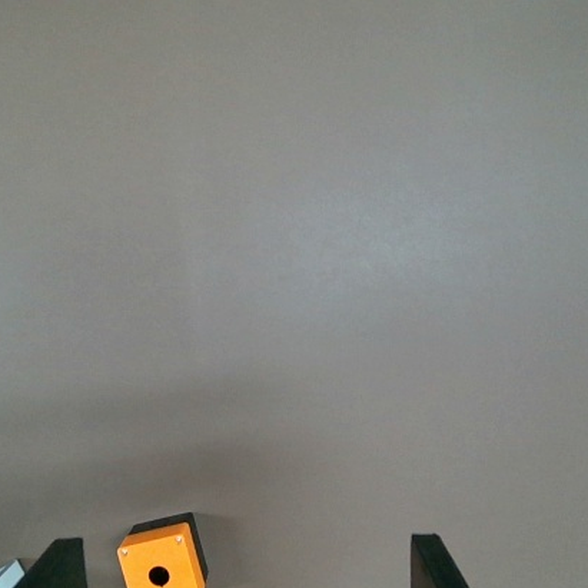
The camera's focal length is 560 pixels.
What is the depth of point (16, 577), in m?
0.615
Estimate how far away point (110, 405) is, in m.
0.625
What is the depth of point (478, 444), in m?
0.624
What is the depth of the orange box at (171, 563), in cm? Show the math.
Actual span ~ 8.4 cm
Edge pixels: (124, 576), (203, 555)
Span in pixels = sqrt((203 - 124)**2 + (576 - 555)**2) = 82 px
Depth = focal length * actual span / span in pixels = 560 * 8.4 / 82 = 57.4 cm
